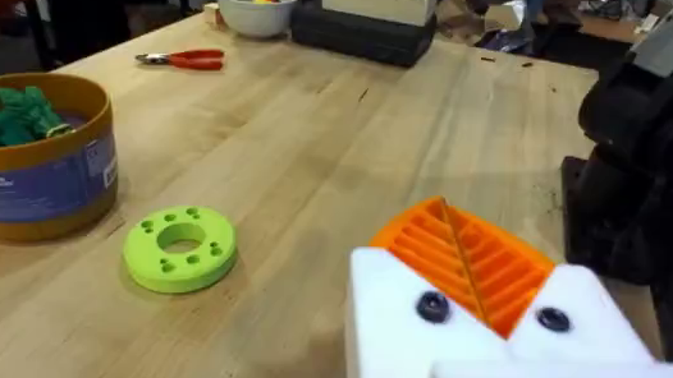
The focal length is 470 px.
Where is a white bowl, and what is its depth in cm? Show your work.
Position in the image: (257, 8)
Opposite edges: (219, 11), (292, 8)
Apparent size = √((292 − 219)² + (11 − 8)²) = 73 px
Real size ≈ 12.6 cm
Distance = focal length × real size ÷ apparent size = 470 × 12.6 ÷ 73 = 81.1 cm
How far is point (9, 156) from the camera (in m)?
0.330
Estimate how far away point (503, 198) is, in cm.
50.2
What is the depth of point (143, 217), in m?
0.429
